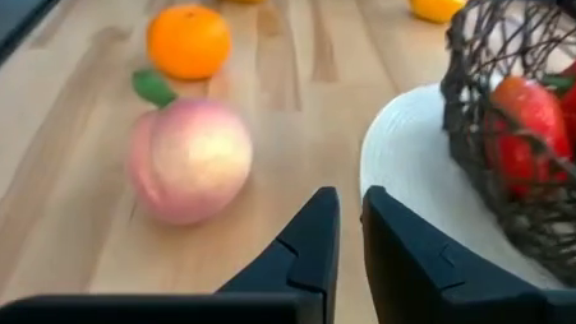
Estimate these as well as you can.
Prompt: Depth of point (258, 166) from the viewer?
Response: 31.8 centimetres

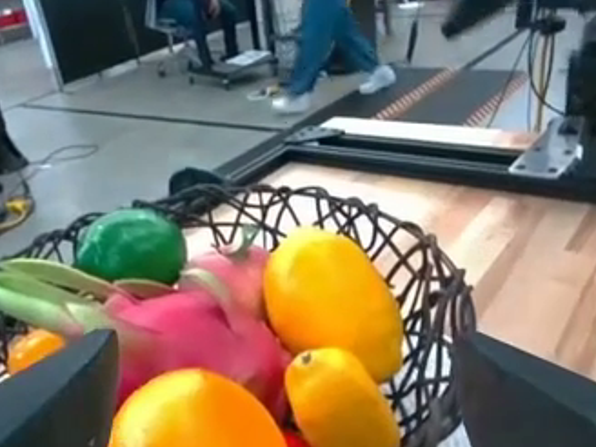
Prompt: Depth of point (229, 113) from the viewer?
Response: 409.6 centimetres

